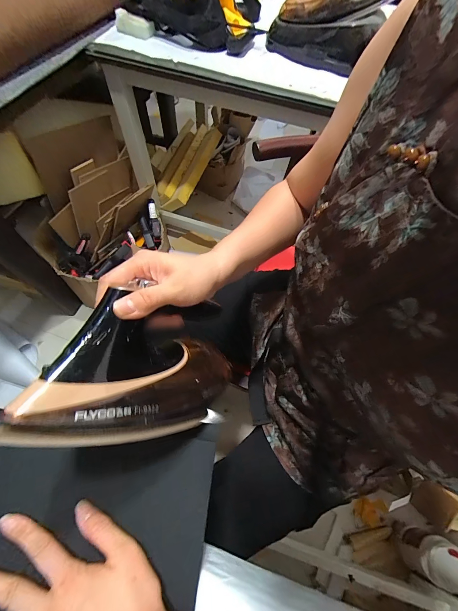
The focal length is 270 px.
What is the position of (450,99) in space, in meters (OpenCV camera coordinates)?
(0.137, -0.128, 0.167)

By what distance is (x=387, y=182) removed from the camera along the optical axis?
0.656 ft

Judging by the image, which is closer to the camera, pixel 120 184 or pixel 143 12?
pixel 143 12

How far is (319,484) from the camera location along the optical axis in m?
0.417

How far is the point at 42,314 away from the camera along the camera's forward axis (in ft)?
3.744

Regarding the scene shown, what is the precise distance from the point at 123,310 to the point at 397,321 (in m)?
0.219

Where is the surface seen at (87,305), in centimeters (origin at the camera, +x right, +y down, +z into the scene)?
(-59.9, 0.0, 114.0)

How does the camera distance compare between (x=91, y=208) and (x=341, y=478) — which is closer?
(x=341, y=478)

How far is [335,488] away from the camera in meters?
0.422

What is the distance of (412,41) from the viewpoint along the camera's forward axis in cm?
18.0

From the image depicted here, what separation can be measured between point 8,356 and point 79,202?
0.636 metres

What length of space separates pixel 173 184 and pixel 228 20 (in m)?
0.568

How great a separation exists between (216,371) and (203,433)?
0.071 meters

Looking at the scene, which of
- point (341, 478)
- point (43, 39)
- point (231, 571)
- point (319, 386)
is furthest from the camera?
point (43, 39)

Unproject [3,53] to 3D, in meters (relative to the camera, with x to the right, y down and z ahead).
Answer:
(-0.468, -0.521, 0.558)

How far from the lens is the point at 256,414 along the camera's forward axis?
504mm

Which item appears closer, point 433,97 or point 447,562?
point 433,97

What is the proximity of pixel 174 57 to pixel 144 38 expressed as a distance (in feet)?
0.300

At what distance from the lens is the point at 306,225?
312 millimetres

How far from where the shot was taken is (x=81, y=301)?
1.111 metres

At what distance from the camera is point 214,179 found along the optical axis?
53.23 inches

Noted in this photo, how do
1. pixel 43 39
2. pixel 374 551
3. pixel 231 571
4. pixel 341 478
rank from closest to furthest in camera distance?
pixel 231 571
pixel 341 478
pixel 43 39
pixel 374 551

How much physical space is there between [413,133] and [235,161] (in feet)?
4.215
